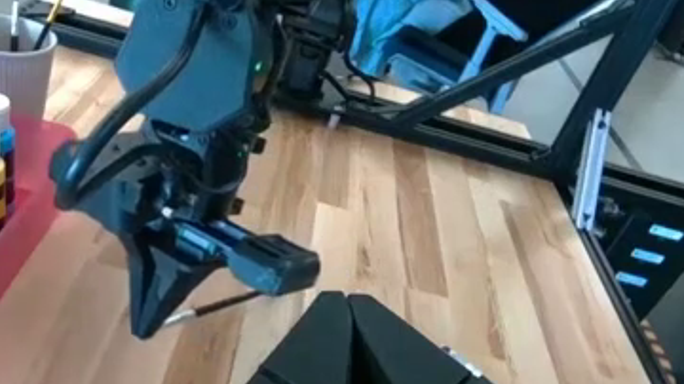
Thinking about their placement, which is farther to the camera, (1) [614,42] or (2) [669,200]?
(2) [669,200]

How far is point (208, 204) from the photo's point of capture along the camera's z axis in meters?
0.352

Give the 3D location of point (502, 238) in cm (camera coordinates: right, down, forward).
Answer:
(17.4, 5.2, 68.9)

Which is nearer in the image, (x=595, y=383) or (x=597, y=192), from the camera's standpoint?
(x=595, y=383)

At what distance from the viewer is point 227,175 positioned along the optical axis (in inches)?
14.01

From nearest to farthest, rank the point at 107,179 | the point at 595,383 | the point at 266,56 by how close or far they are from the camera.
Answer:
the point at 107,179 → the point at 266,56 → the point at 595,383

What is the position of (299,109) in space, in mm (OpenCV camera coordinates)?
(-57, -106, 802)

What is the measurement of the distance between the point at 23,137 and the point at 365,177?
36.7cm

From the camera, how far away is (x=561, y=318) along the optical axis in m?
0.596

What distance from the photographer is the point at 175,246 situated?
1.180 feet

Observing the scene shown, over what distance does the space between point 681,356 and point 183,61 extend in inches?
89.43

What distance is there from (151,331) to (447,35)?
1.859 metres

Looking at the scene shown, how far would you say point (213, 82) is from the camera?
0.303 meters

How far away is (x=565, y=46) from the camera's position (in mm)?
758

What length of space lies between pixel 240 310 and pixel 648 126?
4022mm

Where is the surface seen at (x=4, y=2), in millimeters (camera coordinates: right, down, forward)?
(-1630, -915, 2877)

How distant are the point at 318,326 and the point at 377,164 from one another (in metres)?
0.665

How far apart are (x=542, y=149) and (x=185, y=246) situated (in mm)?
632

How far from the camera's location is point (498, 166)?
84.8 cm

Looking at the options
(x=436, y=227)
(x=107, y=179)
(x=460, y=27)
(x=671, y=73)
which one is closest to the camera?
(x=107, y=179)

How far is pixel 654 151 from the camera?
3594 mm

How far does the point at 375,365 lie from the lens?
0.260 ft

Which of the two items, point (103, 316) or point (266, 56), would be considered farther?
point (103, 316)
